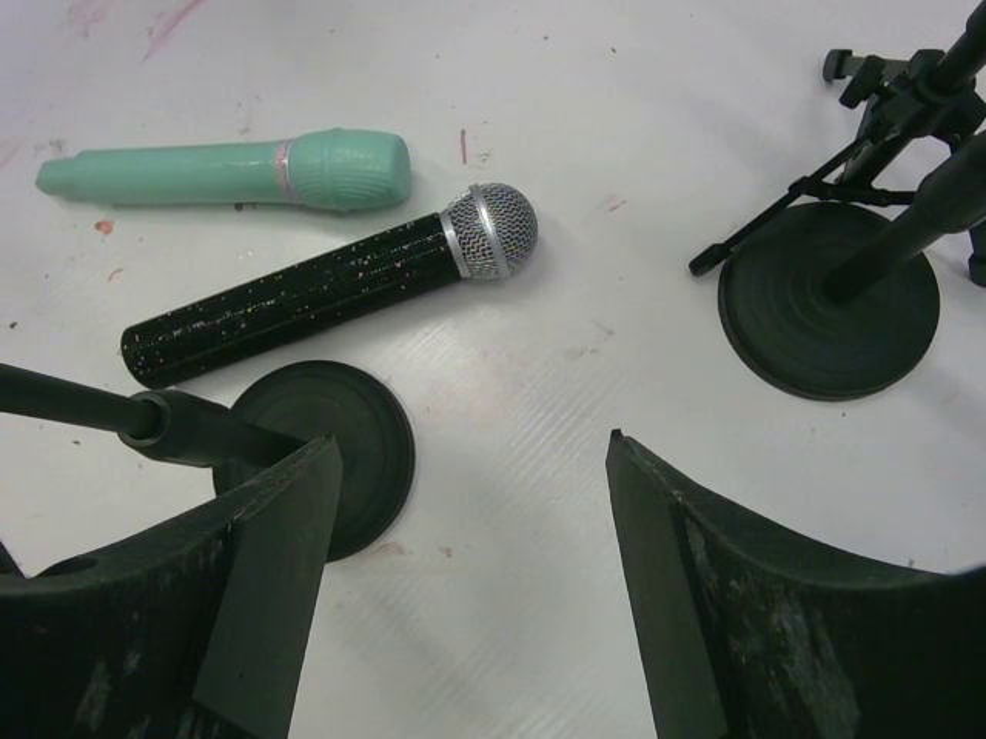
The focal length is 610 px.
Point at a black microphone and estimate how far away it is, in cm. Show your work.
Location: (481, 239)
Endpoints: (136, 377), (533, 213)
Span in pixels = √((533 - 136)² + (377 - 213)²) = 430 px
Real span ≈ 22.9 cm
Depth = focal length · real span / span in pixels = 610 · 22.9 / 430 = 32.5 cm
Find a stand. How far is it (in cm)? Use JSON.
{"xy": [823, 334], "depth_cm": 30.9}
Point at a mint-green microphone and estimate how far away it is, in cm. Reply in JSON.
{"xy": [341, 168], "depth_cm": 32.8}
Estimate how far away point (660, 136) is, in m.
0.359
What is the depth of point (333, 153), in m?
0.329
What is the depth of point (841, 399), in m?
0.309
